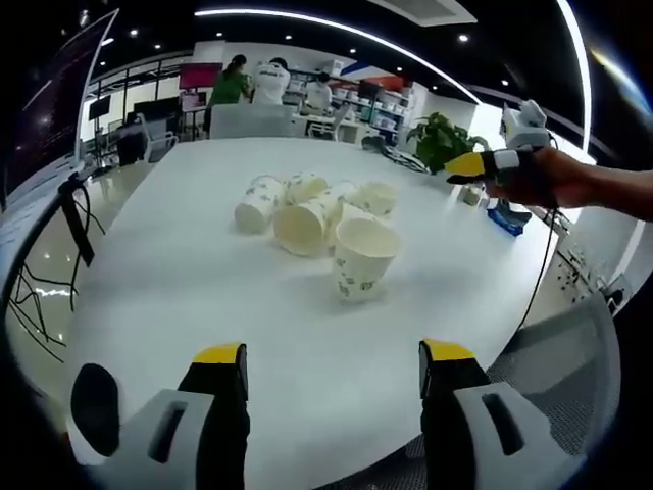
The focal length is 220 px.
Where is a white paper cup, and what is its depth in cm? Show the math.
Pixel: (378, 198)
Edge pixels: (360, 189), (394, 206)
Apparent size = √((394 - 360)² + (206 - 189)²) = 38 px
Actual size ≈ 6.3 cm
Distance from the camera = focal length × actual size / apparent size = 220 × 6.3 / 38 = 36.5 cm
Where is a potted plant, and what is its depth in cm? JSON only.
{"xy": [443, 142], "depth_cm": 65.8}
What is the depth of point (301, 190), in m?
0.365
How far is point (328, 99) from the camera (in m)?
3.235
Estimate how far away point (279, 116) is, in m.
0.978
